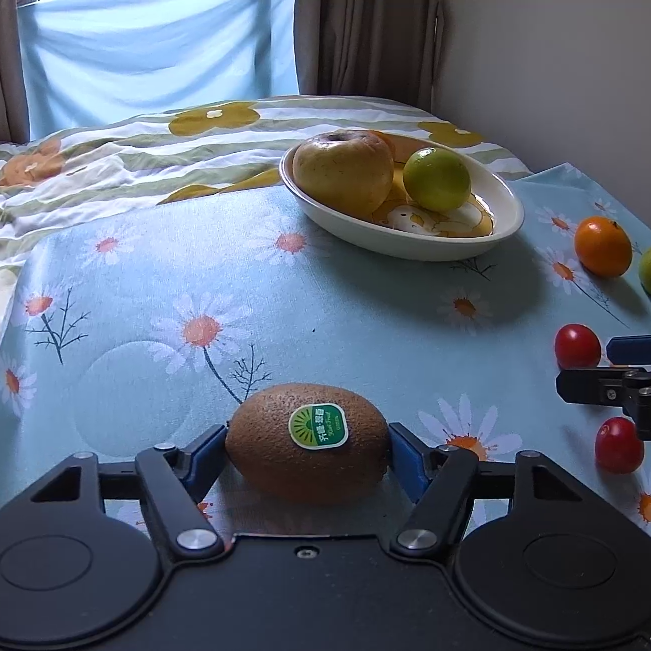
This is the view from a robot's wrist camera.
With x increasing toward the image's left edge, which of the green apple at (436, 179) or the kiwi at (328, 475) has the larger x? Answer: the kiwi
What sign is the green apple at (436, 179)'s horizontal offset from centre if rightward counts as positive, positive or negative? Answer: positive
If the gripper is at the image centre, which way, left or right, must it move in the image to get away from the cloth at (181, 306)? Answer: right
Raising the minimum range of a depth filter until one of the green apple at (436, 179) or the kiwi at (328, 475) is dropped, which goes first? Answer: the kiwi
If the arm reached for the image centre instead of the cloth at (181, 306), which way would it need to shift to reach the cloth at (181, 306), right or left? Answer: left
